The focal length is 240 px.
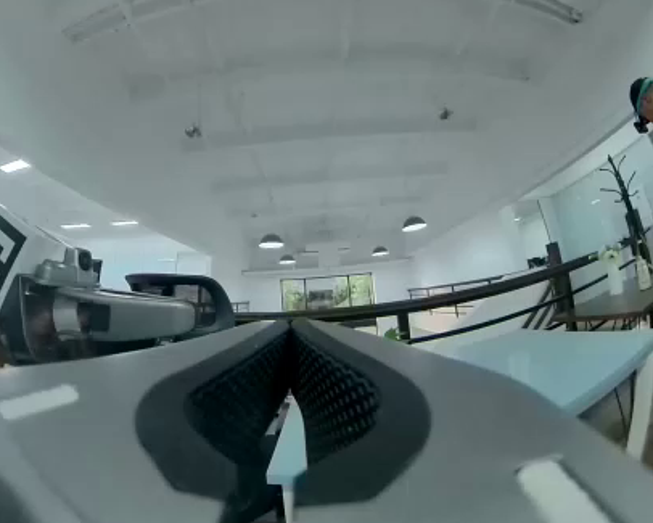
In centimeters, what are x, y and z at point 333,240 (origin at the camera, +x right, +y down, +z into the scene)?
(21.7, -60.2, 714.0)

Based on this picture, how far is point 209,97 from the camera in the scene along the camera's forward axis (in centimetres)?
248.2

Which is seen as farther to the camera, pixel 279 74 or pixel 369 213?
pixel 369 213

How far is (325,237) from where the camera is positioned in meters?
7.11

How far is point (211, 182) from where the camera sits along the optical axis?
4.64 m

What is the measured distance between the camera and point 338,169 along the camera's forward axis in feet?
16.08

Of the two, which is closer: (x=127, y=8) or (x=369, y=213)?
(x=127, y=8)

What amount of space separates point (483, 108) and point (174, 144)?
534.9 cm

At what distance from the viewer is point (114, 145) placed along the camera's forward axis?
2221 mm

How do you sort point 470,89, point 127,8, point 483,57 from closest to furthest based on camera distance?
point 127,8, point 483,57, point 470,89

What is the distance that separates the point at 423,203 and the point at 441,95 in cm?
381.9

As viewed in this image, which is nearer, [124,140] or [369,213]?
[124,140]

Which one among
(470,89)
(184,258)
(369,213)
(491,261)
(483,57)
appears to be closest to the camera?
(483,57)

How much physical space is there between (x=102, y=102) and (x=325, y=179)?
4223 mm

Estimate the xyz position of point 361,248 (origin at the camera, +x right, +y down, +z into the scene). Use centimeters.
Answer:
(101.8, -36.4, 722.2)

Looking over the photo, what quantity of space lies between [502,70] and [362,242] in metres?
5.44

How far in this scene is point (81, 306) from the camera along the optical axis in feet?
0.41

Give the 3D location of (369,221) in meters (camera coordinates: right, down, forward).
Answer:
(1.250, -1.139, 7.020)

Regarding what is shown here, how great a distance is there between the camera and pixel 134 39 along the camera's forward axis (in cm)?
136.1

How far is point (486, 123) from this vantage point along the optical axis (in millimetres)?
3654

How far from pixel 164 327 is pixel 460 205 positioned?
6.01 meters

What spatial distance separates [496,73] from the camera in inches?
95.46

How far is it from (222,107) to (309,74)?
1309mm
